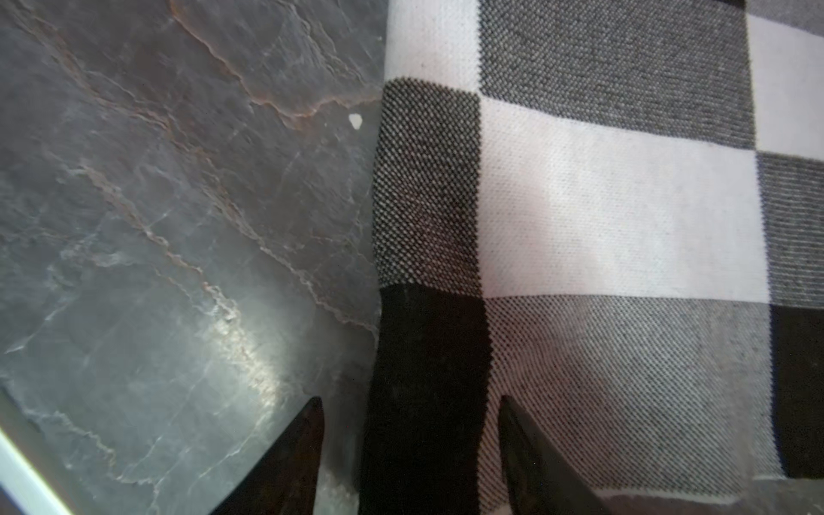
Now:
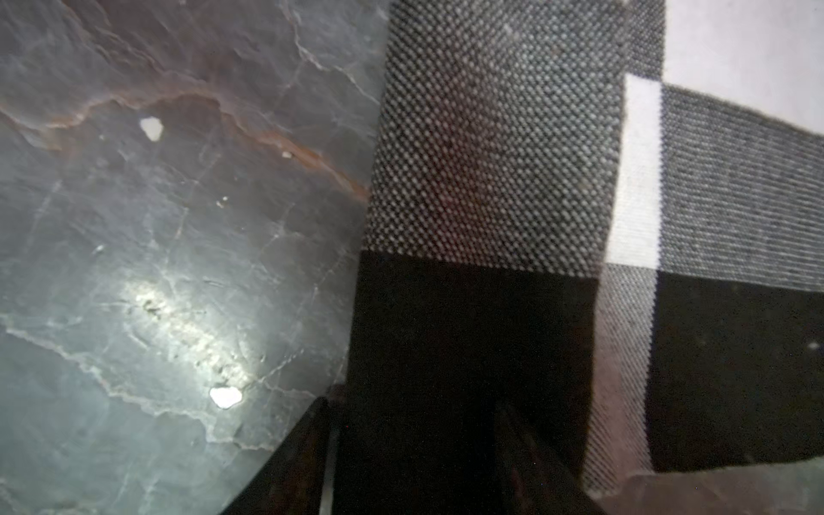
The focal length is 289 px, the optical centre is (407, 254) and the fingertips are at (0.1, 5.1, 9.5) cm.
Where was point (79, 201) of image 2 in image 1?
[309, 165]
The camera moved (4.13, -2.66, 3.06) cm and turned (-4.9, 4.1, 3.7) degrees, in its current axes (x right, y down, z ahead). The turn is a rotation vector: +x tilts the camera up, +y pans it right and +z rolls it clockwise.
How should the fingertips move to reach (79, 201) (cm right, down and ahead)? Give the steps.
In image 1: (309, 165)
Lens distortion: small
Without the rotation = (309, 165) rotated by (4.9, -4.1, -3.7) degrees = (275, 142)
Disparity in x = 275 − 79 = 196 px
Pixels from centre = 275 − 407 = -132 px
Depth = (focal length × move right − pixels from centre × move ahead) / disparity = (289 × 4.13 − (-132) × 3.06) / 196 = (1193.57 − (-403.92)) / 196 = 1597.49 / 196 = 8.2 cm
Right of the camera = (x − centre x) × depth / focal length = (79 − 407) × 8.2 / 289 = -9.3 cm
Down from the camera = (y − centre y) × depth / focal length = (201 − 254) × 8.2 / 289 = -1.5 cm
From the fingertips = (right, down, depth) − fingertips = (-9.3, -1.5, 8.2) − (0.1, 5.1, 9.5) = (-9.4, -6.6, -1.3) cm
Between the fingers? no
